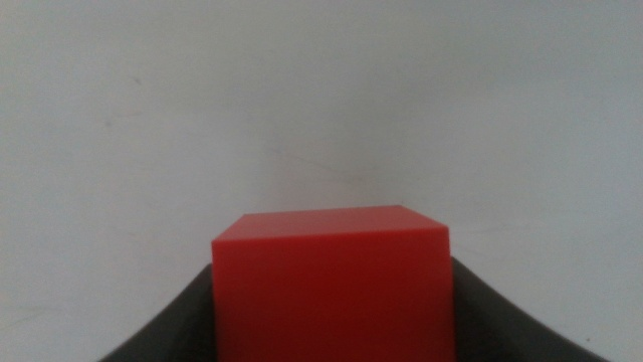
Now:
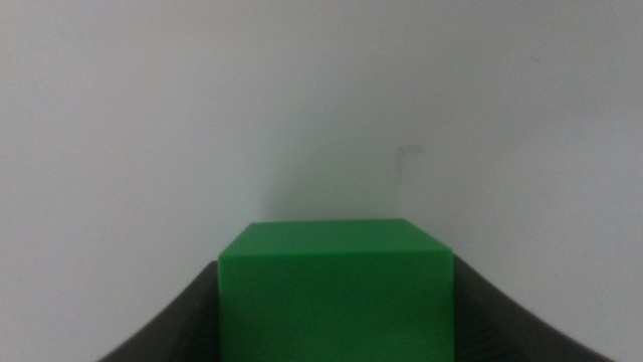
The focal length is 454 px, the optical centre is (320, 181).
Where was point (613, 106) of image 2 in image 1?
out of view
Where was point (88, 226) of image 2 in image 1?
out of view
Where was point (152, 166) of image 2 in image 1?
out of view
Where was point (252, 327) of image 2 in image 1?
moved
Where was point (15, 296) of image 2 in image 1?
out of view
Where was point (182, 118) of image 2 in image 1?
out of view
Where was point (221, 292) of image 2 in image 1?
on the gripper
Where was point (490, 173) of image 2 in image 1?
out of view
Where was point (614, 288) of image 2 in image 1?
out of view
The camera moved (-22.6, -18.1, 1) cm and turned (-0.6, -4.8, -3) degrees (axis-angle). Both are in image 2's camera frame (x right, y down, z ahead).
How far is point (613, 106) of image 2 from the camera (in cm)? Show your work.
Match in image 1: out of view, so can't triangulate
Estimated depth ≈ 16.9 cm
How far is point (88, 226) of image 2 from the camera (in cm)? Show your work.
Match in image 1: out of view, so can't triangulate
Estimated depth ≈ 16.2 cm
